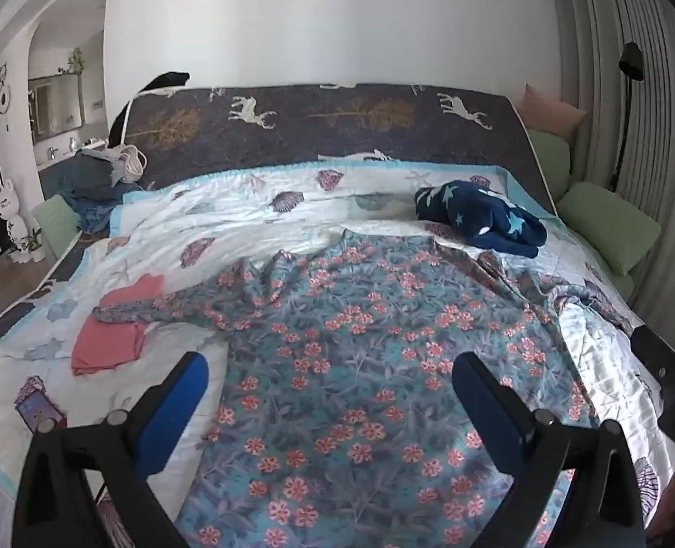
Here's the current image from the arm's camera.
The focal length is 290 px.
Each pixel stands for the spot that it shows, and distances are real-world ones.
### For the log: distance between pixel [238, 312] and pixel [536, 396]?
374 millimetres

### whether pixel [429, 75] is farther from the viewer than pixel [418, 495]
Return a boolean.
true

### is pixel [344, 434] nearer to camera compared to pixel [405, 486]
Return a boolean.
false

